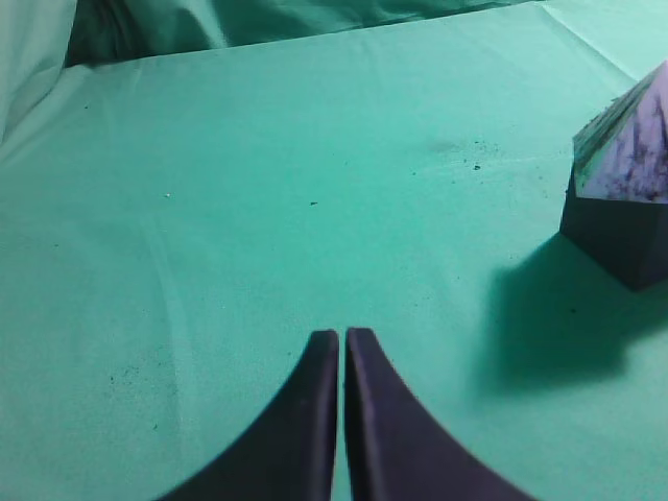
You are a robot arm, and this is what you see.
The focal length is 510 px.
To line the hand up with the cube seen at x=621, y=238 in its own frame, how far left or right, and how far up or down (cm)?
It's 15.1 centimetres right and 3.0 centimetres down.
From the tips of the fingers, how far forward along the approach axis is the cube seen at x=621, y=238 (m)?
Estimated 0.159 metres.
